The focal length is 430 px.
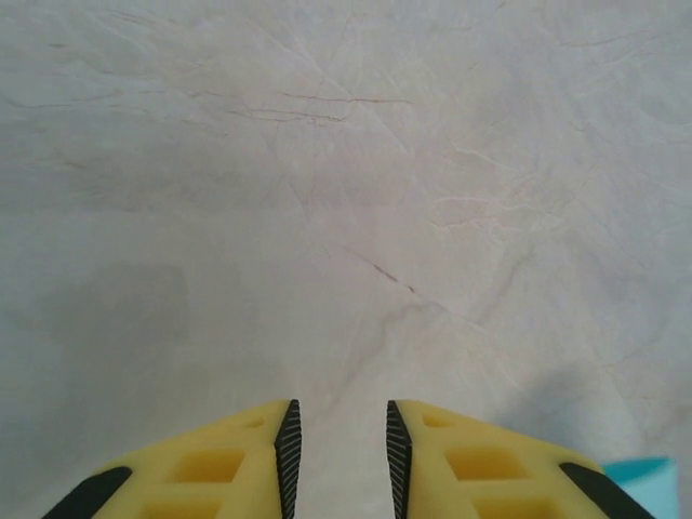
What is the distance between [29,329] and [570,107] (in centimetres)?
21.4

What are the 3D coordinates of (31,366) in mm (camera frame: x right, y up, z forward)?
(-69, -24, 95)

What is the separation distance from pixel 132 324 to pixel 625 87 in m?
0.24

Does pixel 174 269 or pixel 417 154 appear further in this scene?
pixel 417 154

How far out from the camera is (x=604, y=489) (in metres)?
0.06

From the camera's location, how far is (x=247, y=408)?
11.5 cm

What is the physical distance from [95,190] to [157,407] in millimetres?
56

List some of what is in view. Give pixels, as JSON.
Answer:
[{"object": "plane", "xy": [640, 473]}]

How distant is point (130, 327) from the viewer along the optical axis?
0.342 feet

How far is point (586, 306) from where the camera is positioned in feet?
0.59

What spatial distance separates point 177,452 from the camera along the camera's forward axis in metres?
0.07

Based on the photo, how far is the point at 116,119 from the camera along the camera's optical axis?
106mm

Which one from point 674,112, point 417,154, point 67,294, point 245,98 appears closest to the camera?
point 67,294

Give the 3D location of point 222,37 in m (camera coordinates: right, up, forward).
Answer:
(-0.033, 0.064, 0.120)

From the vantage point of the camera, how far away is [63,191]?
0.329 ft

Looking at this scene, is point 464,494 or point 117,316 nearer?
point 464,494

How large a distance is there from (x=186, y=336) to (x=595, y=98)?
0.20 meters

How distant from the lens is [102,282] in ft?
0.34
